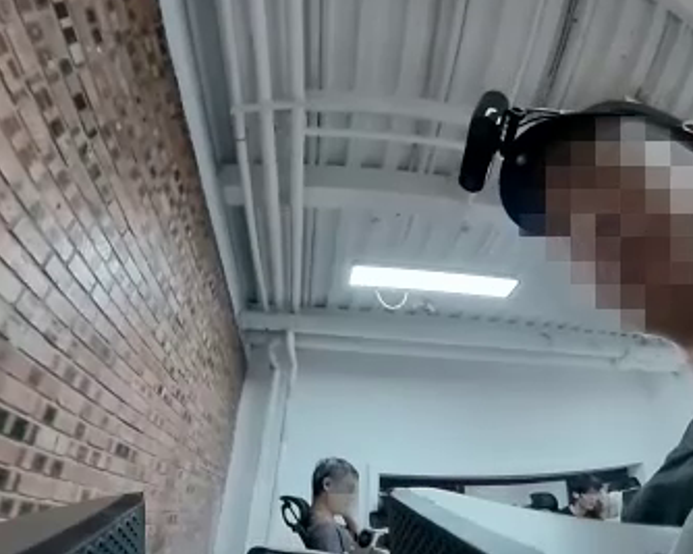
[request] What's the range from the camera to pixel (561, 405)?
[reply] 3.36 meters.
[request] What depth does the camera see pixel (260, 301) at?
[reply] 2.95 meters.
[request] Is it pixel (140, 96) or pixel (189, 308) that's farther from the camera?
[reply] Pixel (189, 308).
